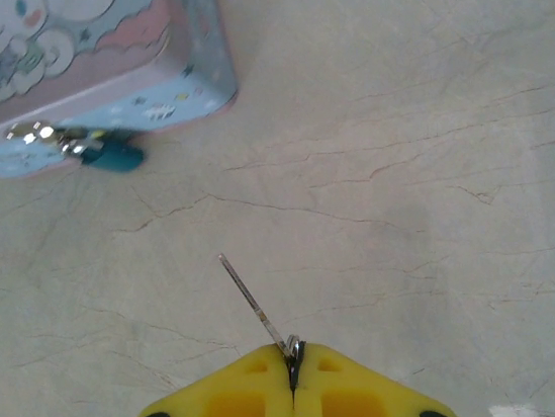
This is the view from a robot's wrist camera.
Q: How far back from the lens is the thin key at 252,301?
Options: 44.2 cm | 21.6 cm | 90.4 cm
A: 21.6 cm
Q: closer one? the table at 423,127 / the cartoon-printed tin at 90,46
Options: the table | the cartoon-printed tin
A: the cartoon-printed tin
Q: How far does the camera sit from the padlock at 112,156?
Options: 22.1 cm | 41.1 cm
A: 22.1 cm
